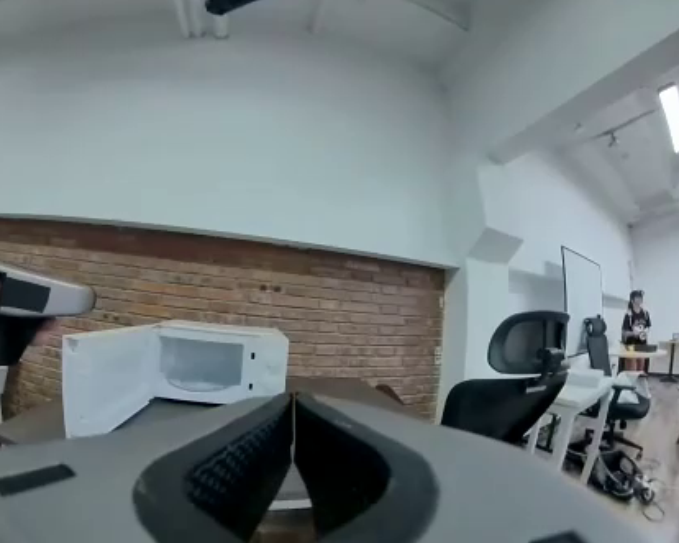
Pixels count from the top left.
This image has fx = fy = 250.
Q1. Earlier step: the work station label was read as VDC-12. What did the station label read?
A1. It read VDC-12.

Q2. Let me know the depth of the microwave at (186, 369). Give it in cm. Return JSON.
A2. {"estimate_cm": 73}

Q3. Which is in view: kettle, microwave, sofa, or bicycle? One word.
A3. Microwave

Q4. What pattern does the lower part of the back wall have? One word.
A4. Brick

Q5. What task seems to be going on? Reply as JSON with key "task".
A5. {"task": "opening or closing a microwave door"}

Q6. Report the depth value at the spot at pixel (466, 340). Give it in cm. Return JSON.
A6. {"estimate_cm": 134}

